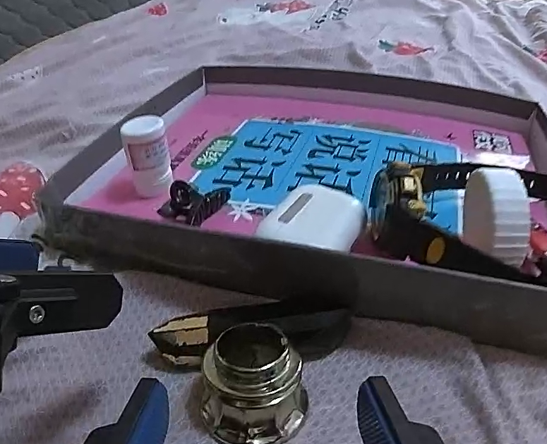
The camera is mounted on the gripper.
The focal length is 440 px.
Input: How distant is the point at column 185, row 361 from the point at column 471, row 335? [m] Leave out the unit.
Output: 0.127
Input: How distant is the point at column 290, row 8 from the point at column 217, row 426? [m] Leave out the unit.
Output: 0.699
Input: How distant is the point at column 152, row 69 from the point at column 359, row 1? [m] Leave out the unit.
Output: 0.440
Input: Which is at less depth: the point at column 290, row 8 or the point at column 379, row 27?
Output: point at column 379, row 27
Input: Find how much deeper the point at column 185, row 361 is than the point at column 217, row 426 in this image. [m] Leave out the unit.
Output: 0.029
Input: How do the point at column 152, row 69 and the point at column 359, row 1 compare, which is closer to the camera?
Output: point at column 152, row 69
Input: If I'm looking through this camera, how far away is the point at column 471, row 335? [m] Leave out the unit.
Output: 0.173
